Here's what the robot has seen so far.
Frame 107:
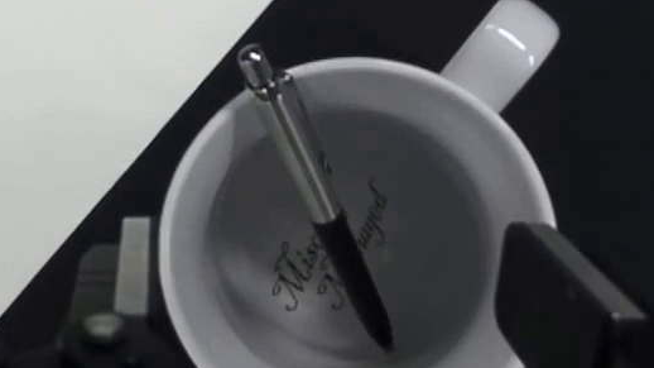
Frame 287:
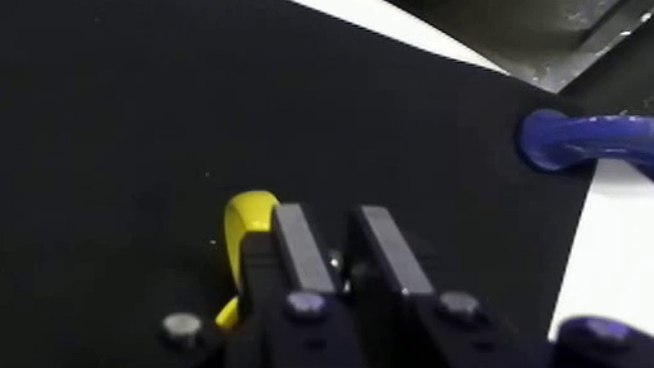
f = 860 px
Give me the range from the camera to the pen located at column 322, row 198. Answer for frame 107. About 21.9 cm.
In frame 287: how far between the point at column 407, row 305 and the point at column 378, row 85 Around 28.5 cm.
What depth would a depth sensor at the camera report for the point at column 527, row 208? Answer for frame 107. I'd say 20.1 cm.
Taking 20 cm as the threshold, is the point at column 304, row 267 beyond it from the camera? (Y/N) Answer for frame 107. Y
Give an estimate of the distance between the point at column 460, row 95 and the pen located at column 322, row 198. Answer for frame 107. My estimate is 4.2 cm.
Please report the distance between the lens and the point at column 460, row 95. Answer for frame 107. 20.1 cm from the camera.
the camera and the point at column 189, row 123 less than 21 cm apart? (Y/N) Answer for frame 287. N
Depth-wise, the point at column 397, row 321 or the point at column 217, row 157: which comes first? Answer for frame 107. Pretty sure it's the point at column 217, row 157.
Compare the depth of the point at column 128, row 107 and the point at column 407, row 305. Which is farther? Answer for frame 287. The farther one is the point at column 128, row 107.
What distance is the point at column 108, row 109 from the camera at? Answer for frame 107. Close to 30.1 cm.
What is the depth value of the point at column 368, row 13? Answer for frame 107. About 30.3 cm.
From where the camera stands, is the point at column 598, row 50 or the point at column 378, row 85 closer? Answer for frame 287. The point at column 378, row 85 sits closer.
